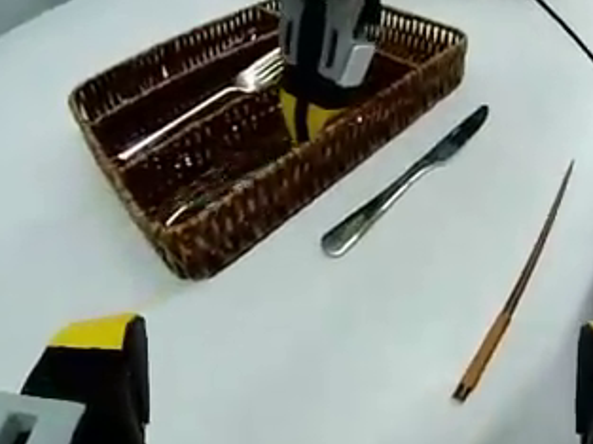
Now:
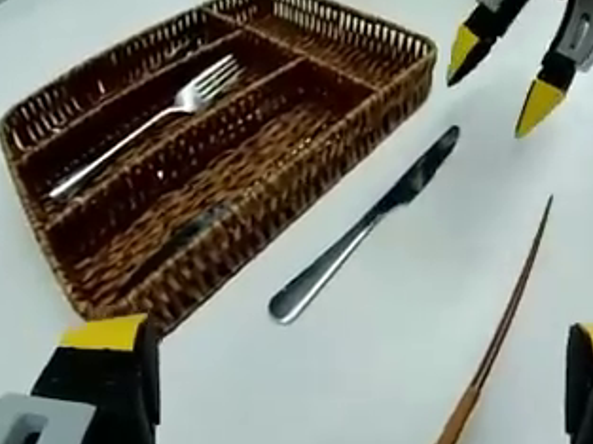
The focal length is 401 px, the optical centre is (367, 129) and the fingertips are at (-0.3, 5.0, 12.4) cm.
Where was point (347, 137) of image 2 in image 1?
[391, 105]
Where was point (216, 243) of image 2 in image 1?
[279, 181]
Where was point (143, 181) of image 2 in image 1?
[209, 138]
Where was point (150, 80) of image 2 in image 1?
[210, 64]
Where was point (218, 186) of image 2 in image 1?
[277, 147]
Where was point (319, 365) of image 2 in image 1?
[366, 291]
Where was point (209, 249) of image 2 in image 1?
[272, 187]
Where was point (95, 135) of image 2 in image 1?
[161, 108]
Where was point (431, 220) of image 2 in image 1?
[466, 176]
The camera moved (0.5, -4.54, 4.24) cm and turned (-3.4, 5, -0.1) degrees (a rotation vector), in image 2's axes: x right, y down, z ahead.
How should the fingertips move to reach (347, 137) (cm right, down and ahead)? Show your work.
Match in image 1: (391, 105)
Lens distortion: small
Corrected for the turn = (391, 105) rotated by (3.4, -5, 0.1) degrees = (356, 81)
Disparity in y = 81 - 137 = -56 px
Pixels from centre = 81 - 129 = -48 px
Depth = (focal length * move down - pixels from centre * move ahead) / disparity = (401 * (-4.54) - (-48) * 4.24) / (-56) = (-1820.54 - (-203.52)) / (-56) = -1617.02 / (-56) = 28.9 cm
Right of the camera = (x - centre x) * depth / focal length = (347 - 367) * 28.9 / 401 = -1.4 cm
Down from the camera = (y - centre y) * depth / focal length = (137 - 129) * 28.9 / 401 = 0.6 cm
From the fingertips = (right, down, depth) - fingertips = (-1.4, 0.6, 28.9) - (-0.3, 5.0, 12.4) = (-1.1, -4.4, 16.5) cm
Between the fingers? no
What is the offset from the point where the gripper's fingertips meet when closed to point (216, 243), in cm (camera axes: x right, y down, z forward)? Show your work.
Match in image 1: (279, 181)
Lens distortion: too large to triangulate
Depth ~ 20.3 cm
Right of the camera ~ -8.2 cm
Down from the camera ~ 6.2 cm
From the fingertips = (right, down, depth) - fingertips = (-8.2, 6.2, 20.3) - (-0.3, 5.0, 12.4) = (-7.9, 1.2, 7.9) cm
Between the fingers? no
